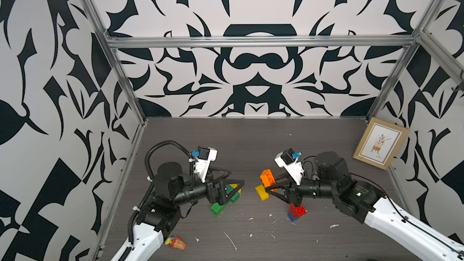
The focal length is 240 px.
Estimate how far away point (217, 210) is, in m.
0.894
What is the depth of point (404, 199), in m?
1.006
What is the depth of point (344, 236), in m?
0.864
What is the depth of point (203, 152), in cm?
63.0
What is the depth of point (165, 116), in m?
1.256
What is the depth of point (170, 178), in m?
0.554
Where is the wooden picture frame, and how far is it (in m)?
(380, 142), 1.018 m
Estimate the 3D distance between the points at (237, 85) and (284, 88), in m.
0.221
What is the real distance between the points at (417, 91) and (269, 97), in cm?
60.1
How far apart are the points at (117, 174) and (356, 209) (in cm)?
97.3
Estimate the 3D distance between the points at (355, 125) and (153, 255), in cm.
111.3
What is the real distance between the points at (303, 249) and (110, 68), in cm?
103.7
